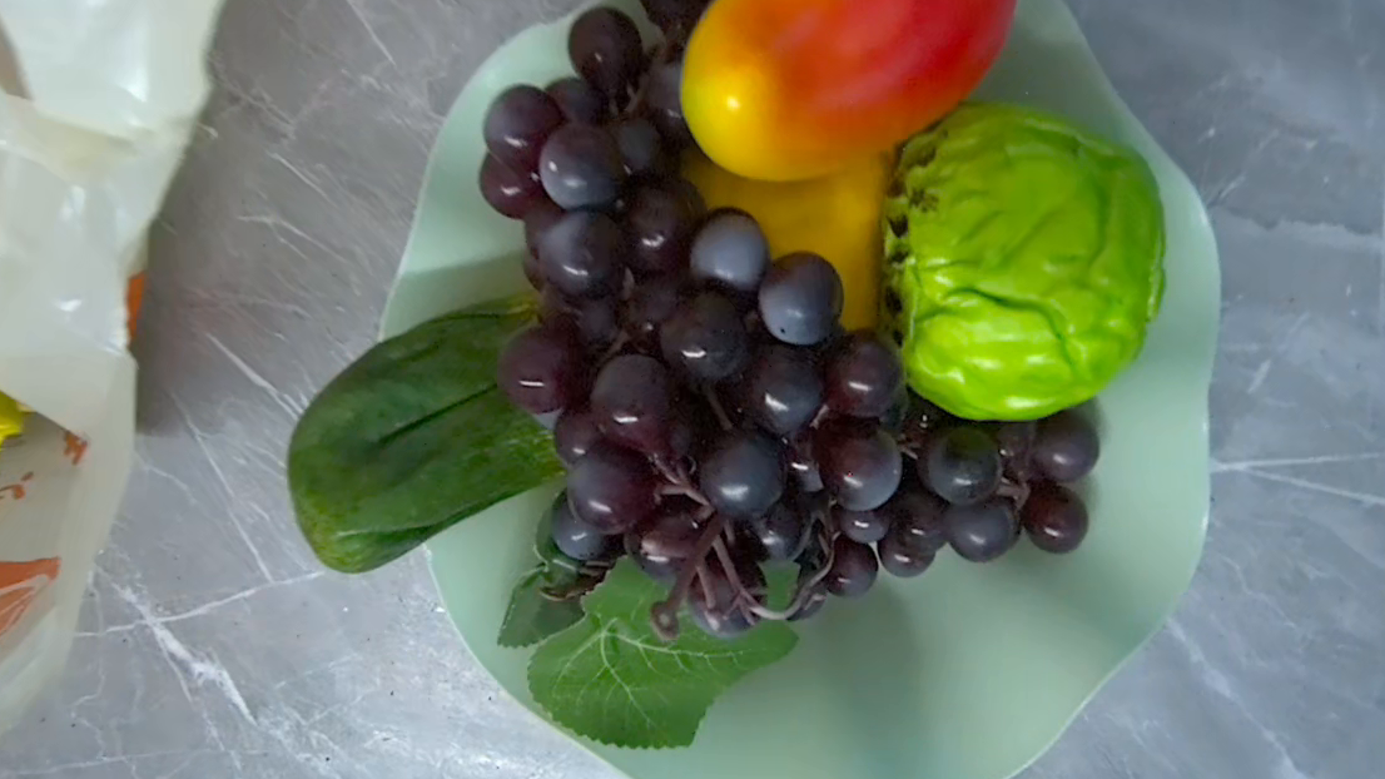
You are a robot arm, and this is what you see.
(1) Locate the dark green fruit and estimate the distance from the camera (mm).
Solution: (420, 436), 200 mm
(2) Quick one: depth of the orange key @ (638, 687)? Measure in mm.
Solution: no orange key in view
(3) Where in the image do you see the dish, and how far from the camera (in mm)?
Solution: (952, 709), 248 mm
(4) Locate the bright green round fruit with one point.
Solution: (1023, 267)
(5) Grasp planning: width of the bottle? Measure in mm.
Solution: not in frame
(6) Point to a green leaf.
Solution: (639, 671)
